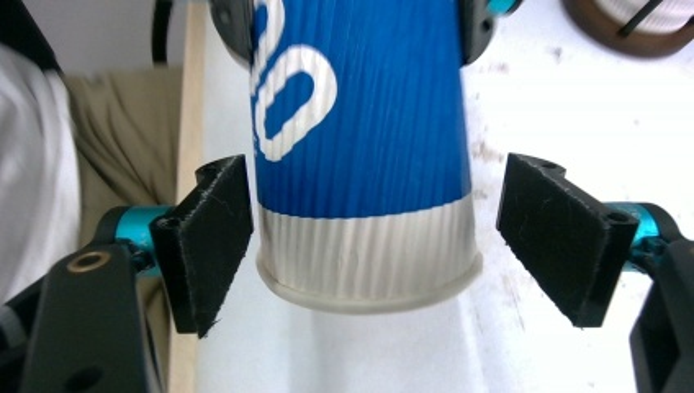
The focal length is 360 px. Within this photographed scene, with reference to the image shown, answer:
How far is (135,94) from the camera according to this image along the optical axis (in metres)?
0.325

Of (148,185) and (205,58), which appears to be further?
(148,185)

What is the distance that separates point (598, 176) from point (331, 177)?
214 millimetres

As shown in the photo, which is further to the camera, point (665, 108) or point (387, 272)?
point (665, 108)

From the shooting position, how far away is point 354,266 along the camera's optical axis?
97mm

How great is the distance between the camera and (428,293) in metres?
0.100

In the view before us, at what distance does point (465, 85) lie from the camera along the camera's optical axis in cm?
24.7

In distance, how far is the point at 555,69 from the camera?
262 mm

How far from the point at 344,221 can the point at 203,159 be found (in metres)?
0.145

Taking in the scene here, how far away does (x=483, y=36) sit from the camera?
0.373 feet

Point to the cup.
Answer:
(369, 164)

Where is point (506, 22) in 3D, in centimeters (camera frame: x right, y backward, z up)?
(12.5, -27.8, 13.7)

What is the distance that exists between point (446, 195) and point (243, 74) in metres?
0.188

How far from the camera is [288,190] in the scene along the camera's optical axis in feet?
0.319

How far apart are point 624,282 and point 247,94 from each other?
9.87 inches

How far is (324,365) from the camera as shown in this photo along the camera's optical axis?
0.170m

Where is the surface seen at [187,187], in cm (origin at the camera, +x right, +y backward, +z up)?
(-9.1, -20.3, 0.5)
